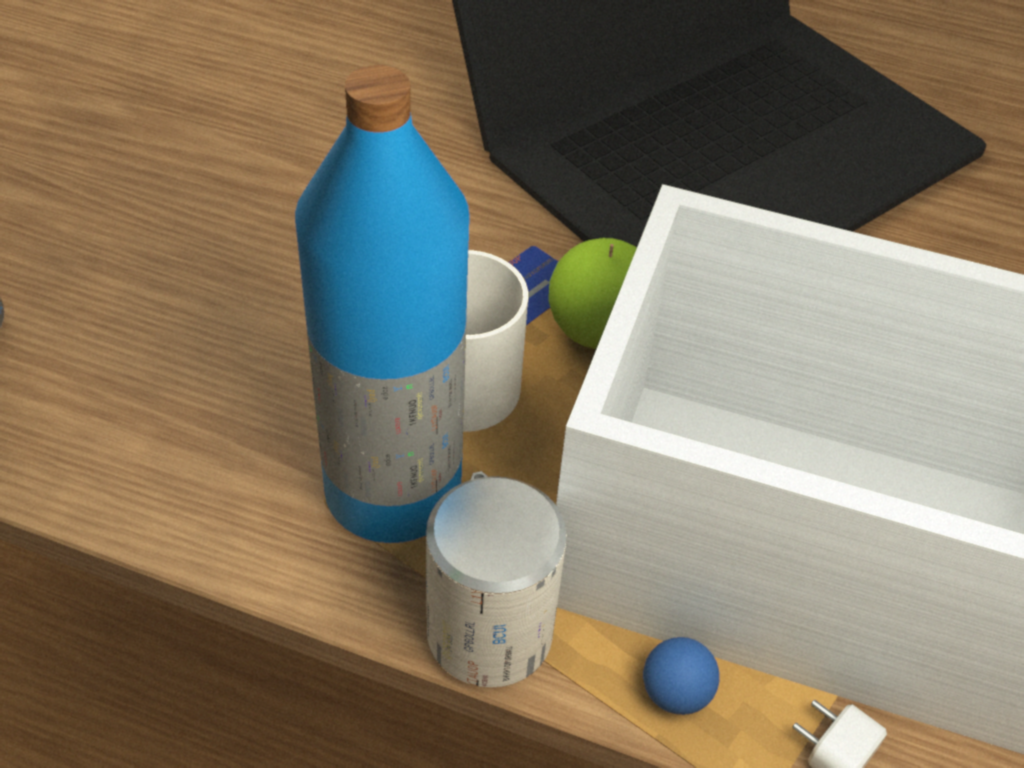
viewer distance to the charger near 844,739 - 69.0 centimetres.
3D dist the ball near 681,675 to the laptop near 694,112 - 54.6 centimetres.
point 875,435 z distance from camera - 84.1 centimetres.
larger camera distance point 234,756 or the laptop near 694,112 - Point 234,756.
